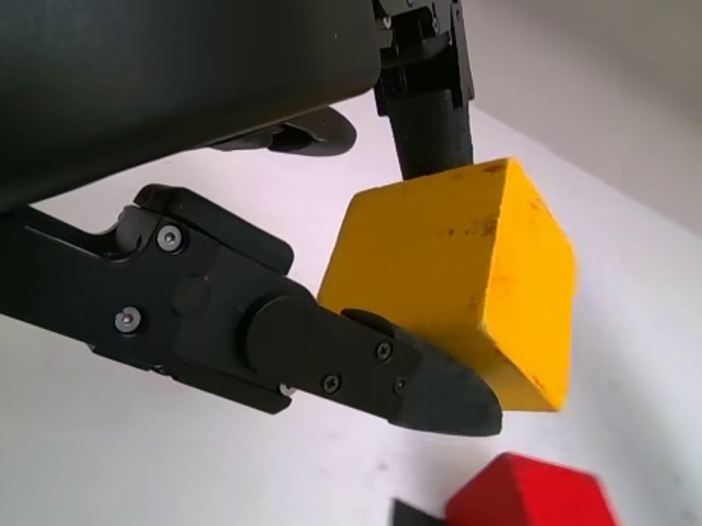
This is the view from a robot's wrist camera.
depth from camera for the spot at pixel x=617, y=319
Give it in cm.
40.2
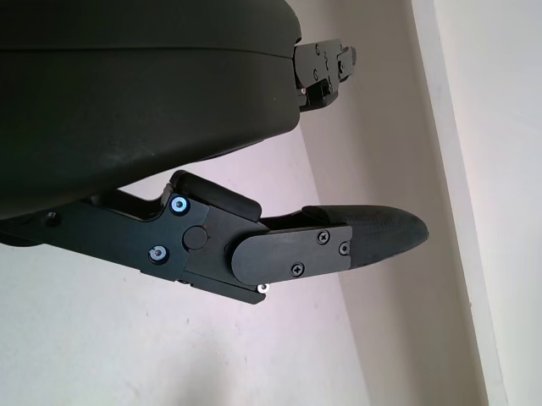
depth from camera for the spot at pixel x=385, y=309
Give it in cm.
51.9
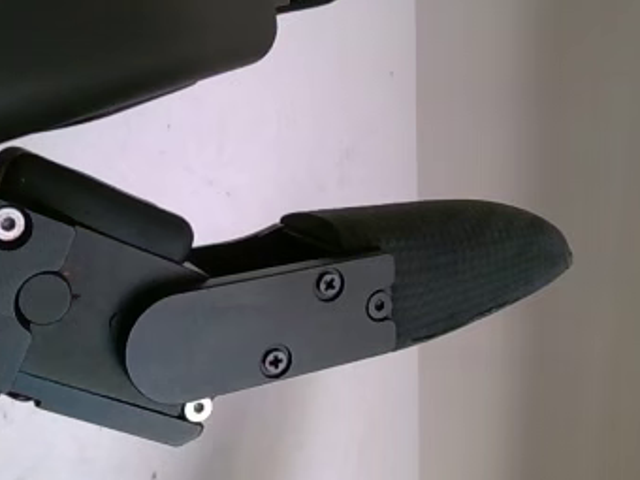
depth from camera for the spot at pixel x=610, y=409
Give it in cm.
53.9
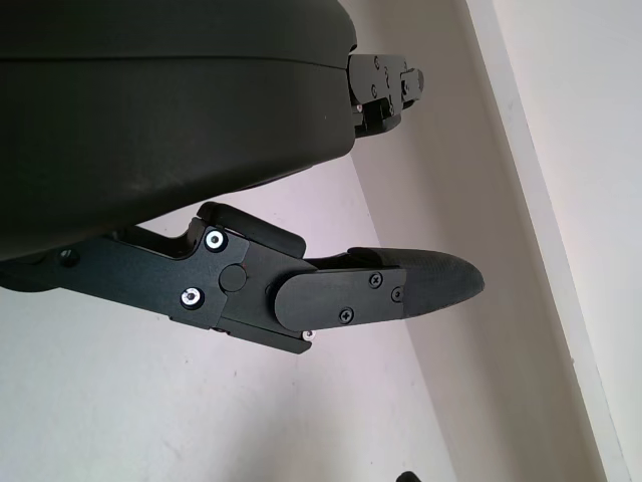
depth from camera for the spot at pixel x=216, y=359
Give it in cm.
21.8
